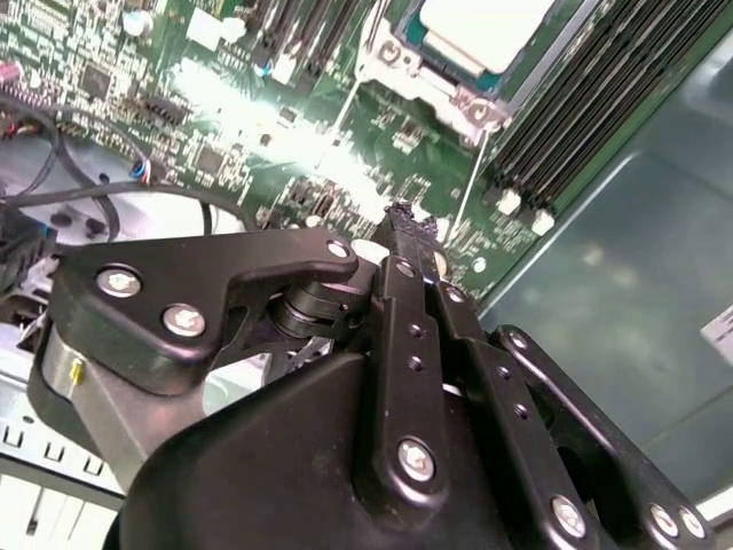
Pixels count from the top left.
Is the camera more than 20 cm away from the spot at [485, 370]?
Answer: No.
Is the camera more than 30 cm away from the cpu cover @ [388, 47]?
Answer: No.
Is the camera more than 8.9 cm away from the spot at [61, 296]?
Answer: No.
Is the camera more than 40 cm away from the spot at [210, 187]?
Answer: No.
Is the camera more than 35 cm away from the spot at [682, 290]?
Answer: No.
